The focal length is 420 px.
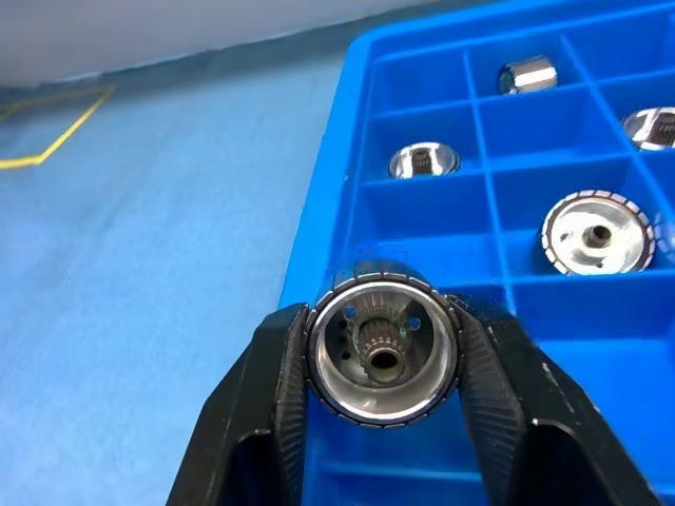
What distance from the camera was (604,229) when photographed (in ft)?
0.473

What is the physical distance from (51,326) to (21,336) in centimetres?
1.8

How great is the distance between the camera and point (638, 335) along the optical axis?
14.2cm

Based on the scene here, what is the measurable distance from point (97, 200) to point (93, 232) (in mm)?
38

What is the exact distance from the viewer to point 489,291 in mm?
134

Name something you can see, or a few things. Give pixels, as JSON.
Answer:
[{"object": "blue tray", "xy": [422, 216]}]

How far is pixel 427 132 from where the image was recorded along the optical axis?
19.6cm

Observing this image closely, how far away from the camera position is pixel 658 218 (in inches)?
5.51

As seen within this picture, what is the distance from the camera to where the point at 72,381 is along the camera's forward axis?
0.655 ft

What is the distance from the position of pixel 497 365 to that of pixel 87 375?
0.659 feet

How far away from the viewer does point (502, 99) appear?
0.183m

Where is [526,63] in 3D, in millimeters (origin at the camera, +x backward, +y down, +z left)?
(-202, -93, -91)

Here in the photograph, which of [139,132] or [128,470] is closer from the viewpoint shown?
[128,470]

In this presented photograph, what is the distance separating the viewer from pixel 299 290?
12.0cm

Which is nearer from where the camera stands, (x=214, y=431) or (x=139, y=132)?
(x=214, y=431)

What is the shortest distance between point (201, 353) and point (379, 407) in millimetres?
121

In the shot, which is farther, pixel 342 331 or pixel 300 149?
pixel 300 149

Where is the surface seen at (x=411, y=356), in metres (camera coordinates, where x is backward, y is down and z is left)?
(-0.096, 0.024, -0.017)
